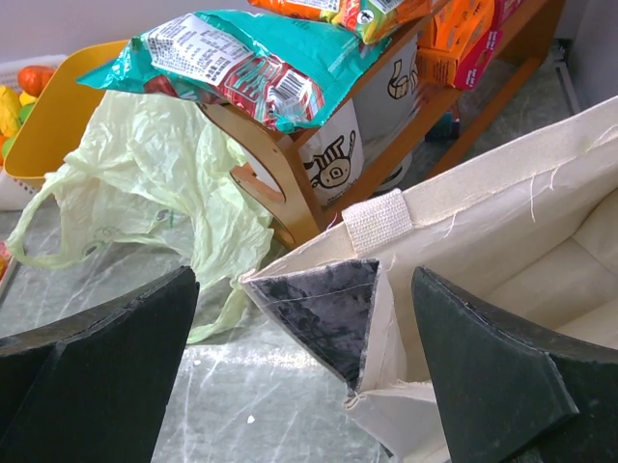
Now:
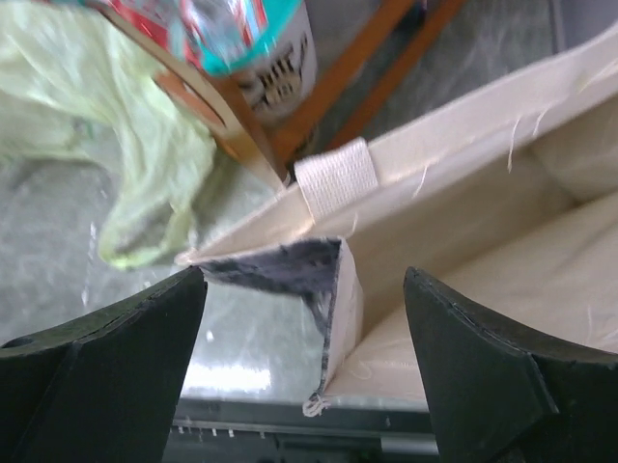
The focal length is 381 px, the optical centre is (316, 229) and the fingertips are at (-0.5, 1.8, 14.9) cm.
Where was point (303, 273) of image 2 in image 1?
[346, 313]
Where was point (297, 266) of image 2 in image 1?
[341, 300]
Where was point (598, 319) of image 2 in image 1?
out of view
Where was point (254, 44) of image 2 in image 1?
[313, 119]
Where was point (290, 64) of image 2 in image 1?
[341, 151]
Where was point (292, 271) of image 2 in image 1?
[336, 306]
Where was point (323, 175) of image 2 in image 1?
[365, 215]
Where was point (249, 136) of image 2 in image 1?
[307, 207]
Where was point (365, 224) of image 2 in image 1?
[402, 266]
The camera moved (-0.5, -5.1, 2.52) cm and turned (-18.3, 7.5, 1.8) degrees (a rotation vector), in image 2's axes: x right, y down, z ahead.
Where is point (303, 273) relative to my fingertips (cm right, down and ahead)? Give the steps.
In image 1: (346, 313)
Lens distortion: small
With the camera's turn undone = (346, 313) rotated by (18.3, -7.5, -1.8) degrees = (296, 189)
Disparity in y = 189 - 273 = -84 px
Pixels from centre = 189 - 229 = -40 px
Depth = (focal length · move down - pixels from centre · move ahead) / disparity = (381 · (-5.1) - (-40) · 2.52) / (-84) = (-1943.1 - (-100.8)) / (-84) = -1842.3 / (-84) = 21.9 cm
Right of the camera = (x - centre x) · depth / focal length = (303 - 316) · 21.9 / 381 = -0.7 cm
Down from the camera = (y - centre y) · depth / focal length = (273 - 229) · 21.9 / 381 = 2.5 cm
From the fingertips = (right, down, depth) - fingertips = (-0.7, 2.5, 21.9) - (-0.5, 1.8, 14.9) = (-0.2, 0.7, 7.0) cm
Between the fingers? no
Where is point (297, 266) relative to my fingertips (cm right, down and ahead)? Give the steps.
In image 1: (341, 300)
Lens distortion: small
With the camera's turn undone = (341, 300) rotated by (18.3, -7.5, -1.8) degrees = (291, 177)
Disparity in y = 177 - 266 = -89 px
Pixels from centre = 177 - 229 = -52 px
Depth = (focal length · move down - pixels from centre · move ahead) / disparity = (381 · (-5.1) - (-52) · 2.52) / (-89) = (-1943.1 - (-131.04)) / (-89) = -1812.06 / (-89) = 20.4 cm
Right of the camera = (x - centre x) · depth / focal length = (297 - 316) · 20.4 / 381 = -1.0 cm
Down from the camera = (y - centre y) · depth / focal length = (266 - 229) · 20.4 / 381 = 2.0 cm
From the fingertips = (right, down, depth) - fingertips = (-1.0, 2.0, 20.4) - (-0.5, 1.8, 14.9) = (-0.5, 0.2, 5.5) cm
Between the fingers? no
